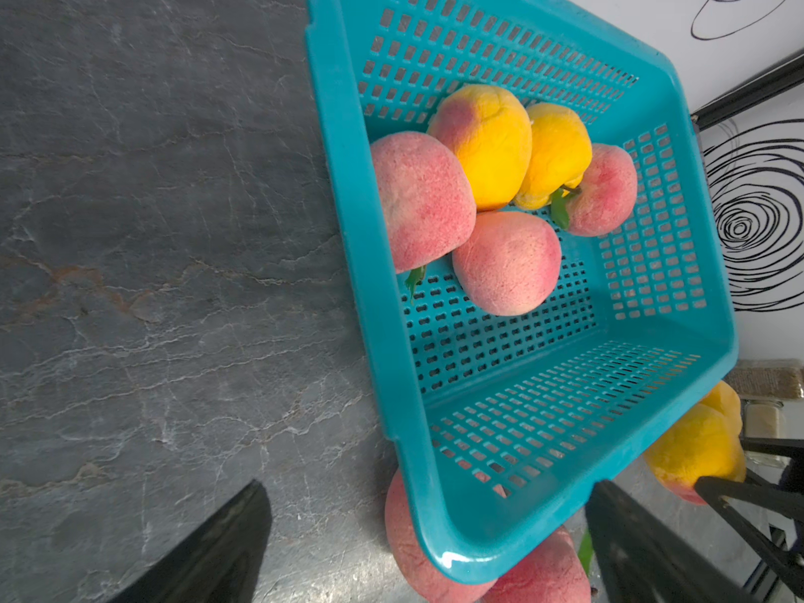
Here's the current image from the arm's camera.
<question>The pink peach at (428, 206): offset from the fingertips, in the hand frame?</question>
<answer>0.0 inches right, then 2.1 inches up, then 4.3 inches forward</answer>
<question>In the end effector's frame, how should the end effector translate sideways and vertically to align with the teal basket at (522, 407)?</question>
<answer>2.6 inches right, then 3.0 inches down</answer>
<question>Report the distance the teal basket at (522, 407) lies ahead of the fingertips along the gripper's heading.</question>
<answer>Roughly 4.5 inches</answer>
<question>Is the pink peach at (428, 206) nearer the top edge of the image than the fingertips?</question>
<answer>Yes</answer>
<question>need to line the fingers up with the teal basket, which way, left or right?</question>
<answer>Right</answer>
